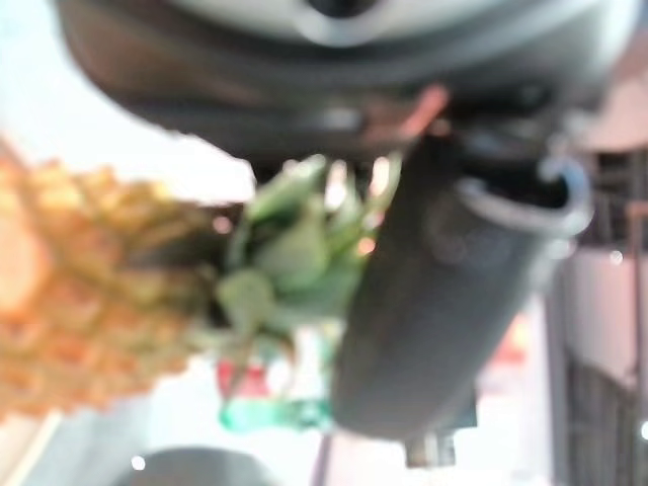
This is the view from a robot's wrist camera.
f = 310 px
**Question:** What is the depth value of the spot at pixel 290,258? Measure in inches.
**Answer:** Around 3.6in.

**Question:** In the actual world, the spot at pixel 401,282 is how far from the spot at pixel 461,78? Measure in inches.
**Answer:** Around 1.3in.

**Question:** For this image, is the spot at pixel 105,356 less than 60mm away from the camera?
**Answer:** No.

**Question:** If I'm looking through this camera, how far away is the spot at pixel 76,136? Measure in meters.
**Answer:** Around 0.201m.

